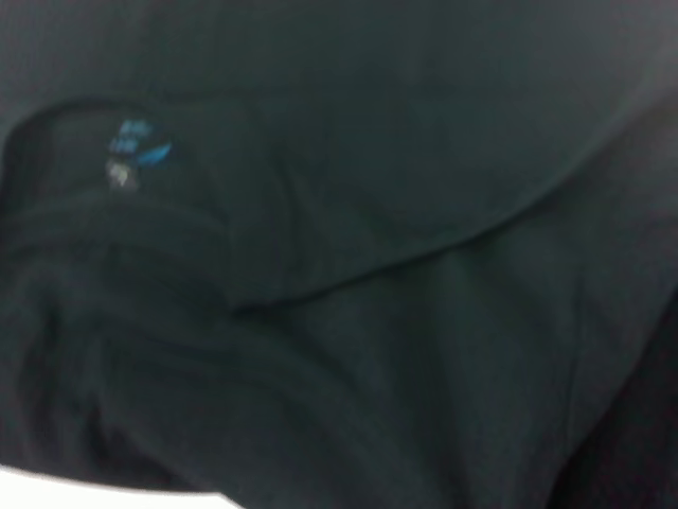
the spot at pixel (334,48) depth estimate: 30.9 cm
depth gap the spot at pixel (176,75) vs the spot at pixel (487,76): 4.8 cm
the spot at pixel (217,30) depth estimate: 33.6 cm
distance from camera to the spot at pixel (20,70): 37.7 cm
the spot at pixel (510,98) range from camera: 29.0 cm
